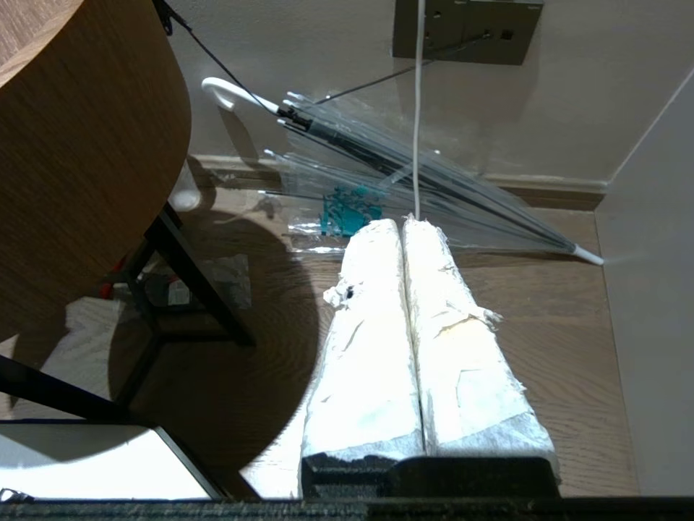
From the lens, the spot at pixel (x=225, y=324) is about 67.6 centimetres away.
From the lens, the spot at pixel (x=350, y=53) is about 61.2 centimetres away.
The spot at pixel (x=261, y=357) and the spot at pixel (x=305, y=244) are 20.2 centimetres apart.
Depth comparison of the spot at pixel (x=590, y=444) and the spot at pixel (x=13, y=289): the farther is the spot at pixel (x=590, y=444).
Measured in 3D, the distance from the spot at pixel (x=225, y=324) to the spot at pixel (x=590, y=444) is 55.7 centimetres.
From where the picture was taken, the spot at pixel (x=261, y=357) is about 77.4 centimetres away.
